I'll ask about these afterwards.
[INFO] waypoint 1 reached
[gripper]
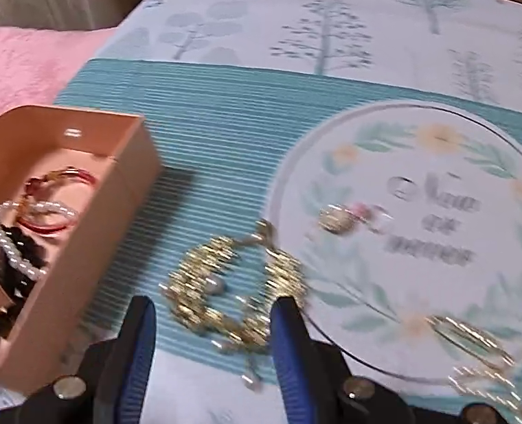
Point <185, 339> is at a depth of 8.4 inches.
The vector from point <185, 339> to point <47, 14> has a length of 59.7 inches.
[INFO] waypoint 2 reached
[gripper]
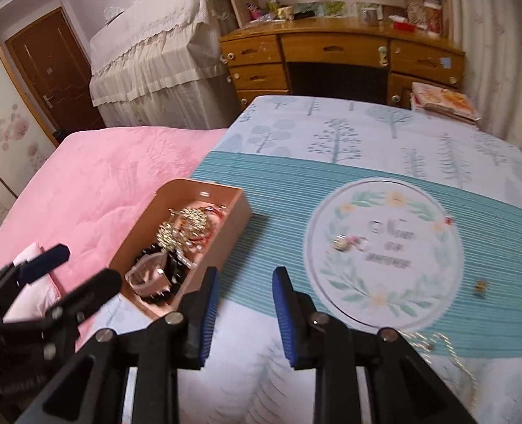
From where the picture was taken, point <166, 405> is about 1.6 inches away.
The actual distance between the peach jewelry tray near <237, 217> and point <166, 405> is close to 9.5 inches.
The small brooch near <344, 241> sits 10.2 inches from the camera.
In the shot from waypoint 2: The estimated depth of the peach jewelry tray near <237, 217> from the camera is 10.9 inches.
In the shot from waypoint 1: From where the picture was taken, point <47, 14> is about 50.2 inches away.
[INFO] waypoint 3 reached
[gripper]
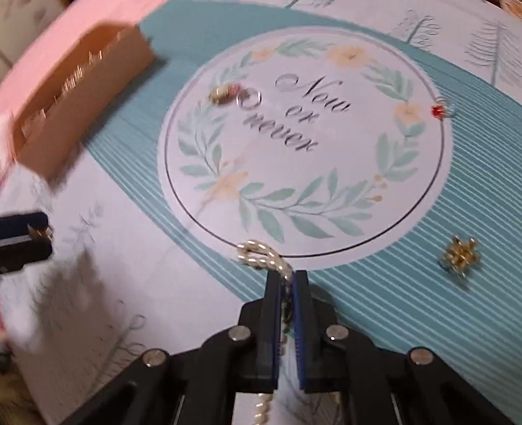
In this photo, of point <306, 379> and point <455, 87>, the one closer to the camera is point <306, 379>.
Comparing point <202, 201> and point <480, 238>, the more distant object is point <202, 201>.
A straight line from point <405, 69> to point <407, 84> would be 0.7 inches long.
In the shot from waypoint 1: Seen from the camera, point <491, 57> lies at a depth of 12.6 inches.
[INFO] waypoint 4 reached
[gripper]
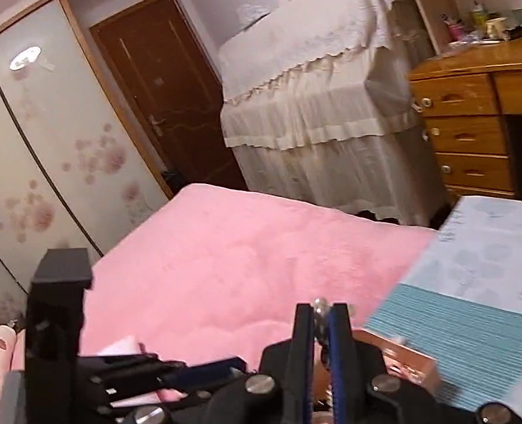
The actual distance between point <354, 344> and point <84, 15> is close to 146.7 inches.
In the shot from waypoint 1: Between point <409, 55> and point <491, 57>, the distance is 3.3 inches.
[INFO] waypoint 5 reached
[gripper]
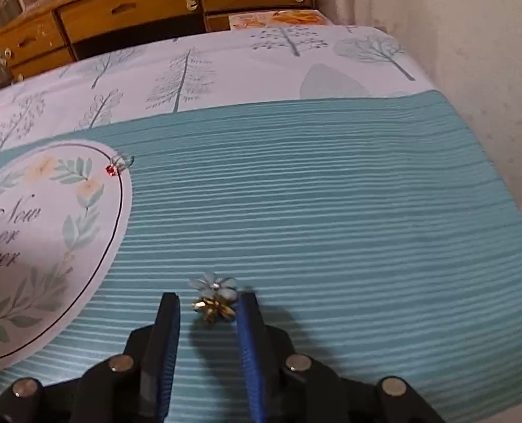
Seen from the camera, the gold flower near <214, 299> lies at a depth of 5.4 inches.
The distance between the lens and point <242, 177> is 7.5 inches.
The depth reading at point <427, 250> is 5.8 inches.
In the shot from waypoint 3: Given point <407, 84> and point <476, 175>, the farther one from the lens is point <407, 84>.
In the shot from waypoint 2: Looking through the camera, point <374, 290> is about 8.5 inches away.
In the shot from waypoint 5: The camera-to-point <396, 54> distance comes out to 11.4 inches.
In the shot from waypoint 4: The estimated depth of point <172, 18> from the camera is 123.1 inches.
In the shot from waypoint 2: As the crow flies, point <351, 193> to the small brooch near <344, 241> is 2.9 inches.
